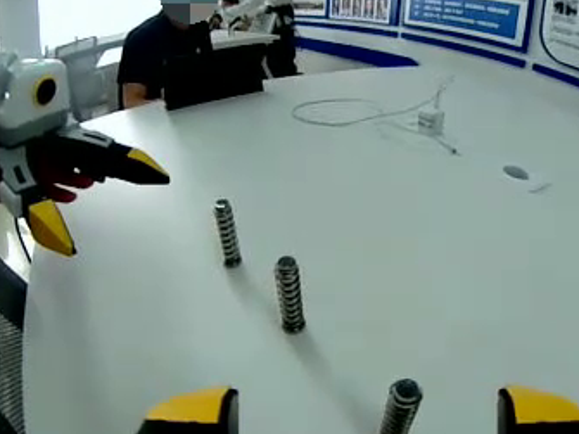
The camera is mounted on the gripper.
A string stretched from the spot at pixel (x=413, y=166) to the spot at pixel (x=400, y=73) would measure 27.2 inches.
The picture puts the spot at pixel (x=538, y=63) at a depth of 66.5 inches.
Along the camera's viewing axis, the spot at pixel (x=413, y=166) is 17.7 inches out.
